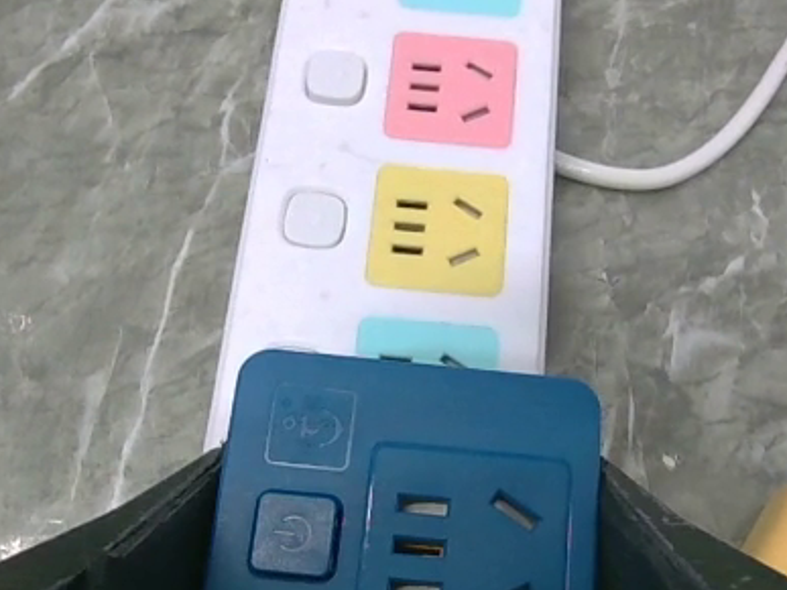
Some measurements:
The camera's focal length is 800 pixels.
nearer of the pink socket and the blue cube plug - the blue cube plug
object width the pink socket - 33 mm
